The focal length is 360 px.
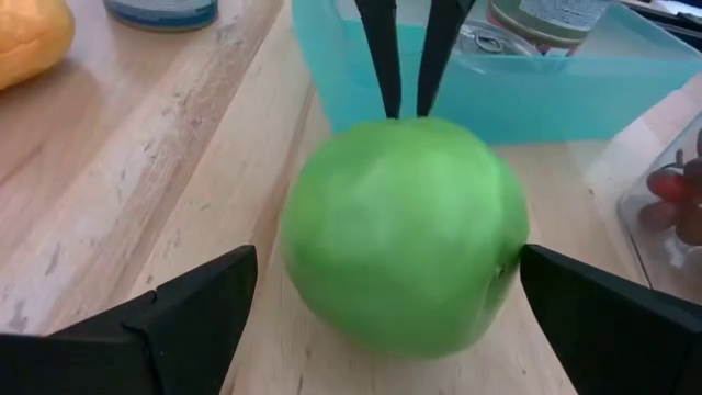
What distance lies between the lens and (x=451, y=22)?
118 mm

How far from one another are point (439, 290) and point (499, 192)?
0.109ft

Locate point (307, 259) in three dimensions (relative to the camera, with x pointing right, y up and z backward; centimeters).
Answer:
(-1.3, -1.7, -10.1)

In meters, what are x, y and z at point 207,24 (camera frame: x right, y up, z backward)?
(-0.110, 0.132, -0.265)

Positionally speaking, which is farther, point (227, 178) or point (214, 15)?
point (214, 15)

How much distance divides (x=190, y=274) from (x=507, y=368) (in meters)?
0.127

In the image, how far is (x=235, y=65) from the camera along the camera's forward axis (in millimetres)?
240

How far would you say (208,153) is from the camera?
185mm

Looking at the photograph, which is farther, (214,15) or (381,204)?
(214,15)

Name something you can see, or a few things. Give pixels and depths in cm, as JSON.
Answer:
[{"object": "green apple", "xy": [403, 233], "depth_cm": 9.1}]

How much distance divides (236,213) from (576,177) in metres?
0.214

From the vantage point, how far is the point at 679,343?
5.9cm

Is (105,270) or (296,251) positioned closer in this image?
(296,251)

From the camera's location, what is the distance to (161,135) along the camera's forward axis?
0.186 m

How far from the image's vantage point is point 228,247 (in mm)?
153

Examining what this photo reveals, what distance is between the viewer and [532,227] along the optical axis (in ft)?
0.642

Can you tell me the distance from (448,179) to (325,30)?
0.450 feet

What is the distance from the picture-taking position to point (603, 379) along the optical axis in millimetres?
74
